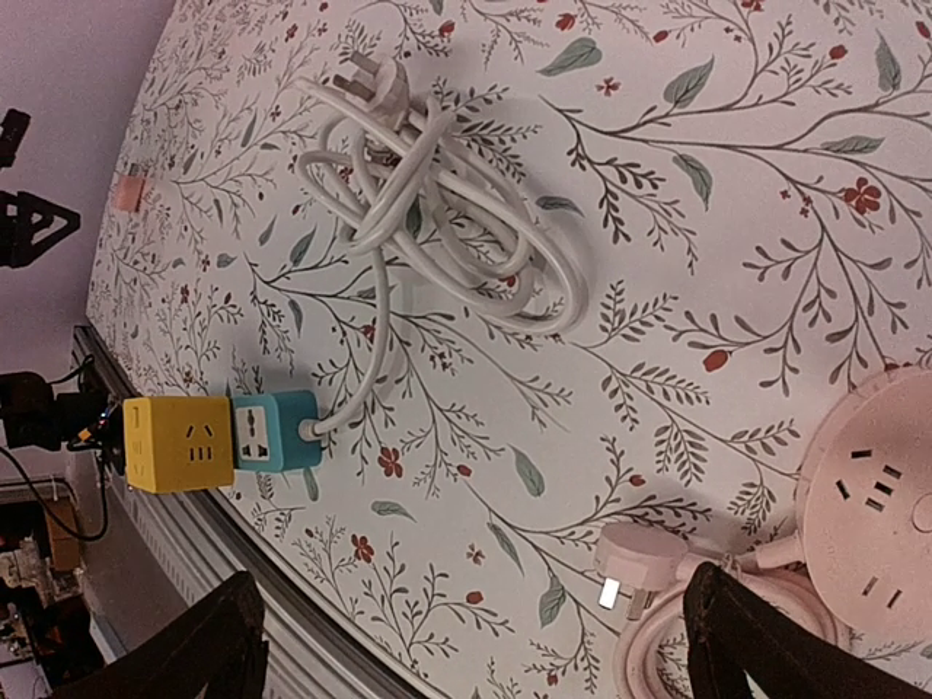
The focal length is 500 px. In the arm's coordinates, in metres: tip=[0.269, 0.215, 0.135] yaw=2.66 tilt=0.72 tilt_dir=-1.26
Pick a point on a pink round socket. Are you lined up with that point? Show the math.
Pink round socket: pixel (873, 495)
Where the gripper would land if lowered straight down: (629, 478)
Error right in the picture ≈ 0.099 m
Error up in the picture ≈ 0.000 m
Picture right, in the arm's axes = (cos(yaw), sin(yaw)) = (cos(2.66), sin(2.66)) = (-0.886, 0.463)
Picture up, in the arm's axes = (-sin(yaw), cos(yaw)) = (-0.463, -0.886)
Move = error right × picture right + error up × picture up = 0.099 × (-0.886, 0.463) + 0.000 × (-0.463, -0.886) = (-0.088, 0.046) m
Goal = tip + move = (0.269, 0.215) + (-0.088, 0.046) = (0.181, 0.261) m
Distance to move = √((-0.088)² + 0.046²) = 0.099 m
Lined up (within 0.02 m)? 0.099 ≥ 0.02, so no
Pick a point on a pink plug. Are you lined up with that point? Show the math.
Pink plug: pixel (641, 564)
Where the gripper would land if lowered straight down: (629, 478)
Error right in the picture ≈ 0.015 m
Error up in the picture ≈ -0.025 m
Picture right, in the arm's axes = (cos(yaw), sin(yaw)) = (cos(2.66), sin(2.66)) = (-0.886, 0.463)
Picture up, in the arm's axes = (-sin(yaw), cos(yaw)) = (-0.463, -0.886)
Move = error right × picture right + error up × picture up = 0.015 × (-0.886, 0.463) + (-0.025) × (-0.463, -0.886) = (-0.002, 0.029) m
Goal = tip + move = (0.269, 0.215) + (-0.002, 0.029) = (0.267, 0.244) m
Distance to move = √((-0.002)² + 0.029²) = 0.029 m
Lined up (within 0.02 m)? 0.029 ≥ 0.02, so no
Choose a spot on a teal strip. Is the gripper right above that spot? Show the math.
Teal strip: pixel (275, 431)
Where the gripper would land if lowered straight down: (629, 478)
Error right in the picture ≈ -0.194 m
Error up in the picture ≈ 0.015 m
Picture right, in the arm's axes = (cos(yaw), sin(yaw)) = (cos(2.66), sin(2.66)) = (-0.886, 0.463)
Picture up, in the arm's axes = (-sin(yaw), cos(yaw)) = (-0.463, -0.886)
Move = error right × picture right + error up × picture up = -0.194 × (-0.886, 0.463) + 0.015 × (-0.463, -0.886) = (0.165, -0.103) m
Goal = tip + move = (0.269, 0.215) + (0.165, -0.103) = (0.434, 0.112) m
Distance to move = √(0.165² + (-0.103)²) = 0.195 m
Lined up (within 0.02 m)? 0.195 ≥ 0.02, so no
